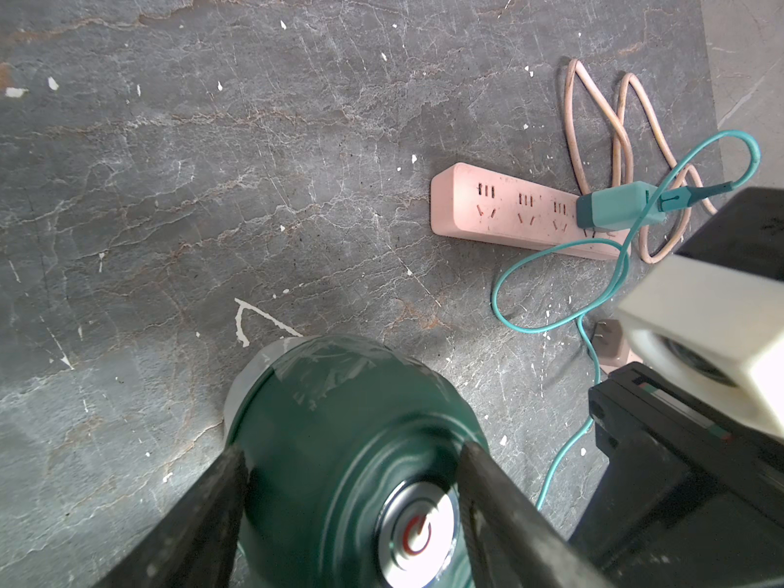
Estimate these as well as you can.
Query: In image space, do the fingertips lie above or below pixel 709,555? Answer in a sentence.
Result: The fingertips appear above pixel 709,555 in the picture.
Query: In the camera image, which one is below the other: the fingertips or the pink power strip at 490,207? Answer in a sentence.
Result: In the camera image, the fingertips are below the pink power strip at 490,207.
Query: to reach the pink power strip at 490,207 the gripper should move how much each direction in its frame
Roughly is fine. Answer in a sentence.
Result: The hand-frame displacement from the fingertips to the pink power strip at 490,207 is 4 inches to the right, 1 inch up and 7 inches forward.
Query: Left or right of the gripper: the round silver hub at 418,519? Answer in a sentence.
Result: To reach the round silver hub at 418,519, the hand has to go right.
